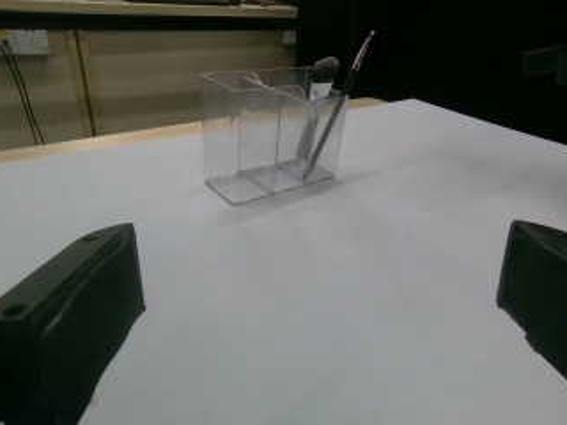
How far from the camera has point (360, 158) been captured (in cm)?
45.5

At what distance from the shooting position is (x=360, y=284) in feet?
0.856

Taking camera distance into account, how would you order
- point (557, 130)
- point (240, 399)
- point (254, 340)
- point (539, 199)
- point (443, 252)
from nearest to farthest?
point (240, 399) → point (254, 340) → point (443, 252) → point (539, 199) → point (557, 130)

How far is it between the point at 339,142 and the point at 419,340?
215 millimetres

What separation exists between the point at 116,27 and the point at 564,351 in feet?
3.833

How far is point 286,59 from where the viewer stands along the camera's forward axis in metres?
1.884

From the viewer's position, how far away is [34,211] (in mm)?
302

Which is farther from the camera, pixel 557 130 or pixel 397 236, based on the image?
pixel 557 130

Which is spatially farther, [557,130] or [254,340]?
[557,130]

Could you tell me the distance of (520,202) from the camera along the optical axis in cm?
38.6

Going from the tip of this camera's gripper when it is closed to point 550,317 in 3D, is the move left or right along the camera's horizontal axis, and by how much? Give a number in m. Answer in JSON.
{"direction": "right", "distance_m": 0.044}

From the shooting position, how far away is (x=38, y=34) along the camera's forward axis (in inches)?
46.58

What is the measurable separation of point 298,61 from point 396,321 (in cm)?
141.9

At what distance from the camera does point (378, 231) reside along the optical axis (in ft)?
1.050

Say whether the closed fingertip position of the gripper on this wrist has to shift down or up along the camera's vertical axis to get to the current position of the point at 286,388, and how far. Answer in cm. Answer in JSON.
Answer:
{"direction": "down", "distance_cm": 7.9}

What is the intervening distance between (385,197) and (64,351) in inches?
13.44

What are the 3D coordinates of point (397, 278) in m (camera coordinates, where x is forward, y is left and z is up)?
(0.268, -0.079, -0.046)

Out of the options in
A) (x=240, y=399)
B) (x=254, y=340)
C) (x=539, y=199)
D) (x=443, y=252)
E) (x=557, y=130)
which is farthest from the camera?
(x=557, y=130)

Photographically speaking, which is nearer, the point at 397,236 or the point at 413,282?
the point at 413,282

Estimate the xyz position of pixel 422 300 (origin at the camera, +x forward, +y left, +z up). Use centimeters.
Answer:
(25.2, -9.1, -5.8)

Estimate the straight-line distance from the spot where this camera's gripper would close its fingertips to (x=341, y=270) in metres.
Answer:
0.165

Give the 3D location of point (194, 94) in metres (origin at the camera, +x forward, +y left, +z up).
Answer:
(1.649, 0.385, 0.506)

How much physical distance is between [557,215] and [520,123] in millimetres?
770

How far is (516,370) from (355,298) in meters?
0.095

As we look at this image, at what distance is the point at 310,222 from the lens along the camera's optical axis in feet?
1.064

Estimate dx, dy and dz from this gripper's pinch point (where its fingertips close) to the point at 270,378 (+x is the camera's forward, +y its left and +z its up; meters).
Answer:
(0.079, 0.016, -0.076)

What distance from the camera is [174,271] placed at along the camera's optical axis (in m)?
0.256
